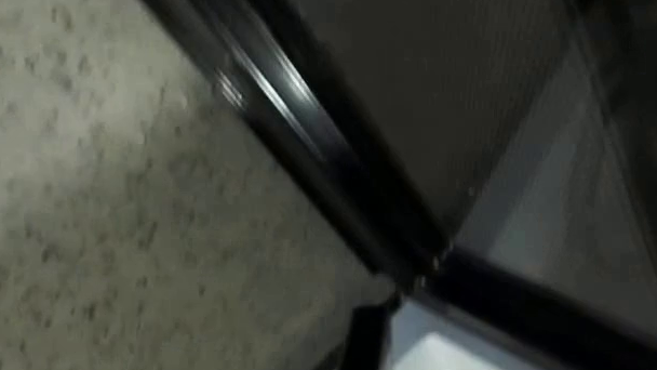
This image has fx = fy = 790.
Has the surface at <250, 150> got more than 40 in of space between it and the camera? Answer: no
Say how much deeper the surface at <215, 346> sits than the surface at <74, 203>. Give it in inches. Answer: I'd say 2.6 in.
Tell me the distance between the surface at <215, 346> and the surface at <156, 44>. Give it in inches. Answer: The distance is about 6.2 in.
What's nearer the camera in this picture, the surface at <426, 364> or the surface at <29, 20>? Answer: The surface at <29, 20>, by the look of it.
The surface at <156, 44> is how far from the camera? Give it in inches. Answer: Roughly 14.2 in.
